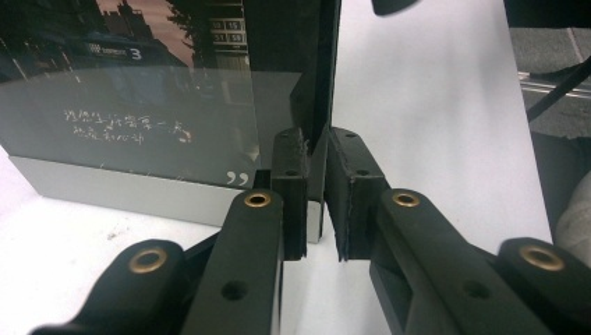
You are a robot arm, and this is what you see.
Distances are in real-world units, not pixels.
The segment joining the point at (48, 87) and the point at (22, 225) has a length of 9cm.
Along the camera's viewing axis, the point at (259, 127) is 10cm out.
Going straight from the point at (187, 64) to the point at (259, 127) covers 3cm.
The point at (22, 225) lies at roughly 16cm from the camera.
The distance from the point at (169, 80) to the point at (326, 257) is 10cm.
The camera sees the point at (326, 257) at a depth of 14cm.
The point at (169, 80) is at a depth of 10cm.
